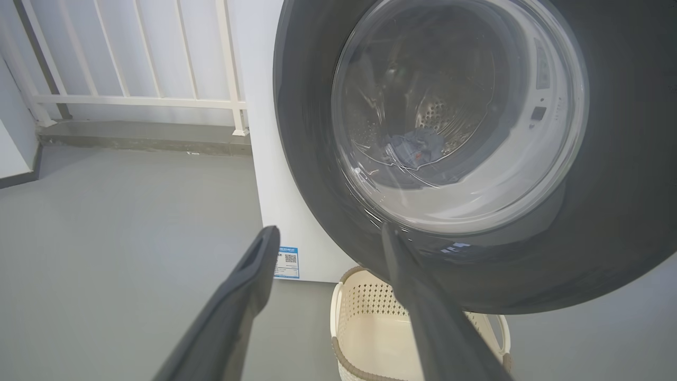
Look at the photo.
### From where this photo was taken, how far away is pixel x=403, y=361, in centimeters? Tell me briefly.
It's roughly 50.2 centimeters from the lens.

### From where this photo was taken, how far away is pixel x=244, y=34, in centimeters? Tell me briefly.
It's roughly 36.2 centimeters from the lens.

### From where this photo was taken, how far away is pixel x=52, y=265, in centimeters? Tell me briefly.
It's roughly 64.8 centimeters from the lens.

### From where this photo was taken, how far away is pixel x=126, y=284, in centimeters? Tell me briefly.
It's roughly 61.6 centimeters from the lens.

### From where this photo was taken, how far away is pixel x=380, y=46, in centimeters? Tell me briefly.
It's roughly 38.7 centimeters from the lens.

### From where this photo was taken, how far away is pixel x=500, y=146, in centimeters? Tell me briefly.
It's roughly 44.7 centimeters from the lens.

